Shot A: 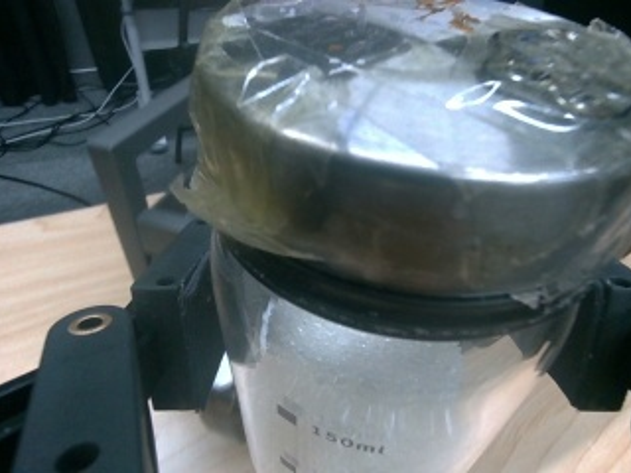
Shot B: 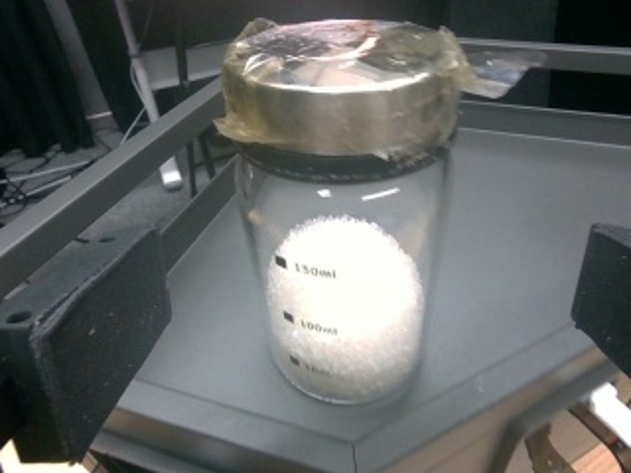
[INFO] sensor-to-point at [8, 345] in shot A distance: 0.26 metres
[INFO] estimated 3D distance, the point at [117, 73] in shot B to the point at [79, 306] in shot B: 2.09 metres
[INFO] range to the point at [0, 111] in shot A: 1.79 metres
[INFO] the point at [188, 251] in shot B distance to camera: 0.27 metres
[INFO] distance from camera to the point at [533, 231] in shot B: 0.23 metres
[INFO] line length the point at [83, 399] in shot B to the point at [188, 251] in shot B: 0.21 metres
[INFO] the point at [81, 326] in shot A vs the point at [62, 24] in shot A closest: The point at [81, 326] in shot A
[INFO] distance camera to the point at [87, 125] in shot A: 1.76 metres
